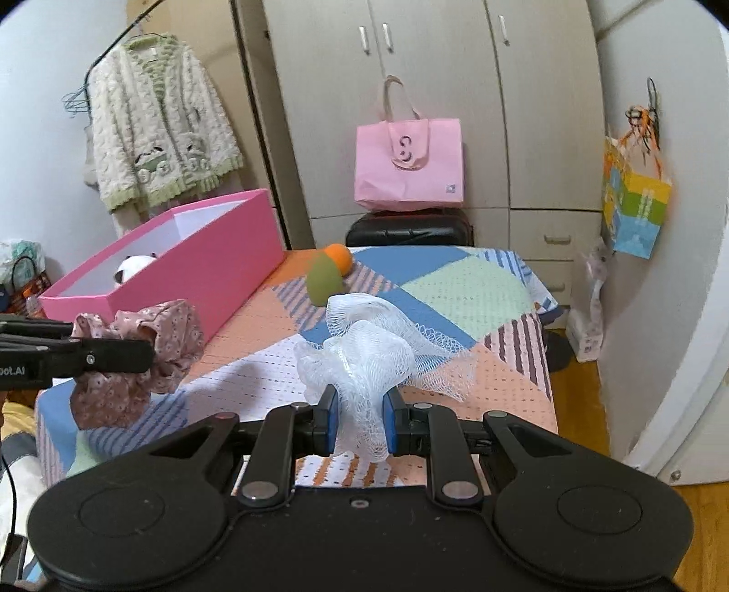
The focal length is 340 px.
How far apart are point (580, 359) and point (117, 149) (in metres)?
1.701

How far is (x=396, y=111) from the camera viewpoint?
0.904 m

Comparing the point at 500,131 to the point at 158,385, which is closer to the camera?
the point at 158,385

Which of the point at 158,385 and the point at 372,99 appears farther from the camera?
the point at 372,99

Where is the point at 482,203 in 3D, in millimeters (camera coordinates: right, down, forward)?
(401, -365, 1003)

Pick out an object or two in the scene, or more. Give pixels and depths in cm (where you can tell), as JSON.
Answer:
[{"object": "knitted cardigan", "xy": [154, 122], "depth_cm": 83.7}, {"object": "black case", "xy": [410, 230], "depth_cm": 90.5}, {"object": "colourful gift bag", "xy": [635, 213], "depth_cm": 51.2}, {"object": "pink tote bag", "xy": [410, 159], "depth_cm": 87.9}, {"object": "white mesh bath pouf", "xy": [374, 345]}]

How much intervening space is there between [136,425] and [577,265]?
123.1 centimetres

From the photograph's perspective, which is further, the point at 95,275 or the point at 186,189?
the point at 186,189

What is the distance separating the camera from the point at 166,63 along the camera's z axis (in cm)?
80.6

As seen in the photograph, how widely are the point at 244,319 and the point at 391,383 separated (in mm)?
270

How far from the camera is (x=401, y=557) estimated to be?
1.58 inches

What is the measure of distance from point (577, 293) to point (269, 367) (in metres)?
1.123

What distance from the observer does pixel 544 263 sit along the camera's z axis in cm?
105.6

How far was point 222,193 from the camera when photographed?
1.225m

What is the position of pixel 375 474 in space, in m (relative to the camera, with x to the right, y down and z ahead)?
(0.010, 0.093, 0.185)

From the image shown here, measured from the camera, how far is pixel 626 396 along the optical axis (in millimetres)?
721

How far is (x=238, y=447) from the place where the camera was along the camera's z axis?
8.5cm

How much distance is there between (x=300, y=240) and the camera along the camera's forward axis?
57.78 inches
